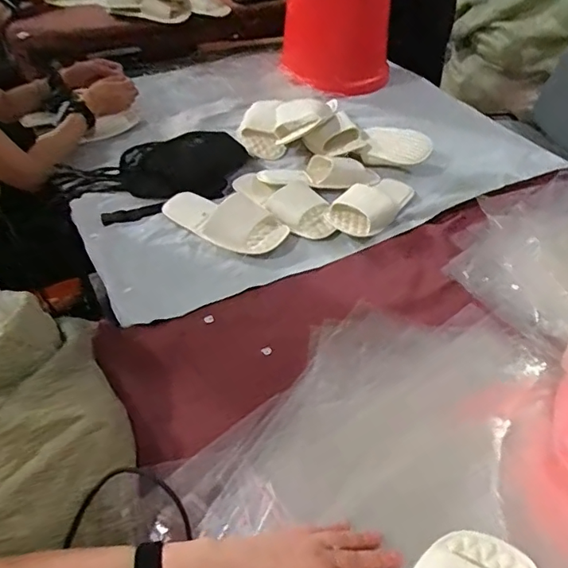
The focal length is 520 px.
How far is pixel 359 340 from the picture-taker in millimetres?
729

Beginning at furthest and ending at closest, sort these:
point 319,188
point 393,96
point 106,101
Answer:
point 393,96 > point 106,101 > point 319,188

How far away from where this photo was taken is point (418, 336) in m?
0.717

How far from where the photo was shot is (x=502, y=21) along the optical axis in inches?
96.98

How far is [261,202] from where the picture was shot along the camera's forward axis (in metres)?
0.953

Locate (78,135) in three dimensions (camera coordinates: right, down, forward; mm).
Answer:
(-451, -325, 1149)

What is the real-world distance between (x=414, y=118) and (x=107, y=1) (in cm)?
90.0

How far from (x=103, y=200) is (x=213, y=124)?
40.3 cm

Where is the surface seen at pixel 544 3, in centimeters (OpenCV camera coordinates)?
(119.1, -128.2, 239.6)

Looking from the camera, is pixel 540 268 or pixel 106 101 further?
pixel 106 101

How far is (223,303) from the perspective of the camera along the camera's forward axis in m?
0.798

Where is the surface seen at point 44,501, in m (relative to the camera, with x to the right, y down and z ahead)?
(-0.221, 0.201, 0.484)

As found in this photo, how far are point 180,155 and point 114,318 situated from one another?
37.1cm

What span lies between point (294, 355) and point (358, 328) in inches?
4.04

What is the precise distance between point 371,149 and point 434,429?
0.674 metres

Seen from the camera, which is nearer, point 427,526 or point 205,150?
point 427,526

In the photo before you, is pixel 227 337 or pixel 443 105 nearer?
pixel 227 337

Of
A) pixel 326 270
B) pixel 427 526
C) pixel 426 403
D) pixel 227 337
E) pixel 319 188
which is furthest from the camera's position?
pixel 319 188

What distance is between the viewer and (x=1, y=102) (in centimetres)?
124.3

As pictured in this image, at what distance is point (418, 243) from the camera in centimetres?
90.8

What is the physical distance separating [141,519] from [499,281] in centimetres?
60.7

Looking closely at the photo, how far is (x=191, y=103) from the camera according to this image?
4.273 feet

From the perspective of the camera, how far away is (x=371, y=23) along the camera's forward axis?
4.590 ft
